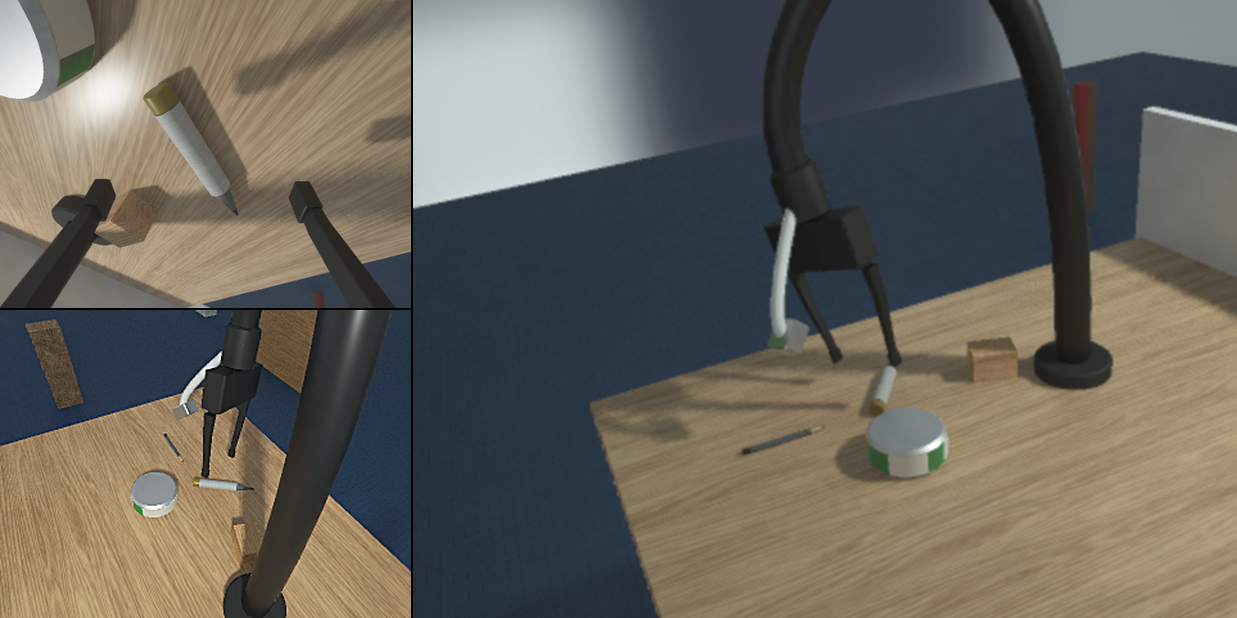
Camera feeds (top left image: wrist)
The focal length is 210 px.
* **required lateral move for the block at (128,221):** left
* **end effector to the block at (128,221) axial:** 4.5 cm
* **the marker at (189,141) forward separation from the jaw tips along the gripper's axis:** 3.2 cm
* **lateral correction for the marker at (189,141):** left by 0.9 cm
